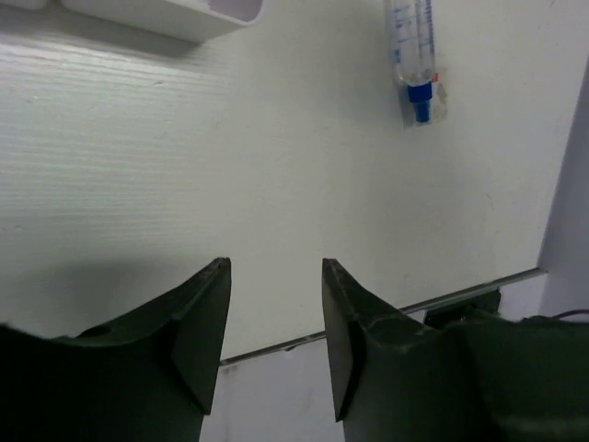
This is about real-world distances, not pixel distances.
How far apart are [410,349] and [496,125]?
53.2 centimetres

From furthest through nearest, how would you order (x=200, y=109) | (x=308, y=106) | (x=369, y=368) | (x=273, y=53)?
1. (x=308, y=106)
2. (x=273, y=53)
3. (x=200, y=109)
4. (x=369, y=368)

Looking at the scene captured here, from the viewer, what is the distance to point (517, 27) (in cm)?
45.4

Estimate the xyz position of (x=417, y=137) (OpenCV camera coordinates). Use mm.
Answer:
(143, -95, 396)

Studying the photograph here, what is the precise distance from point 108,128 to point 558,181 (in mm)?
723

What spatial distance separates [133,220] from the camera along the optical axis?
9.94 inches

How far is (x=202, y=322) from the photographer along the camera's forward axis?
106mm

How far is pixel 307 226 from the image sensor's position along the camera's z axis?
0.340 meters

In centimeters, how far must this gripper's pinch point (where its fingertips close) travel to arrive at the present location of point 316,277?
21.8

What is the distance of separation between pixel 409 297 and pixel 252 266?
24.3 centimetres

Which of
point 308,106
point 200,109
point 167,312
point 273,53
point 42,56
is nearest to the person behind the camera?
point 167,312

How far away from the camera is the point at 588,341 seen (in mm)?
33

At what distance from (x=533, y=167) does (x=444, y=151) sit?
24.3 cm

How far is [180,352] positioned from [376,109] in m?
0.324

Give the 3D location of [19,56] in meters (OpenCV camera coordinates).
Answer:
(-0.148, -0.093, 0.198)

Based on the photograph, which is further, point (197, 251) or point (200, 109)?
point (197, 251)

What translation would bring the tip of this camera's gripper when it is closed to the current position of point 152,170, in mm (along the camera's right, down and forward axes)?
(-89, -54, 102)

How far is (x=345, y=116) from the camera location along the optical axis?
33.4 centimetres

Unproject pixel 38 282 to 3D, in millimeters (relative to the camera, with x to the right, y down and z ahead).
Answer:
(-160, 37, 229)

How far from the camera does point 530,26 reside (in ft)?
1.537

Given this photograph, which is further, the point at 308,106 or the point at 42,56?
the point at 308,106

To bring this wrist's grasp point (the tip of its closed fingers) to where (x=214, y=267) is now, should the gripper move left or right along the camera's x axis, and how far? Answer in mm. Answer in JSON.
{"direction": "left", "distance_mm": 21}

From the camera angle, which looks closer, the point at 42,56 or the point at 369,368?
the point at 369,368

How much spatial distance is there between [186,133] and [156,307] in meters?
0.192

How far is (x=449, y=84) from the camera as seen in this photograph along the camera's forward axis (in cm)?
40.6

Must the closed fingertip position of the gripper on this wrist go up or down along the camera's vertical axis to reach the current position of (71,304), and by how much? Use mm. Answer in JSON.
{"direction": "down", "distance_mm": 37}

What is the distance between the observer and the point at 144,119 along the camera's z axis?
24.1 cm
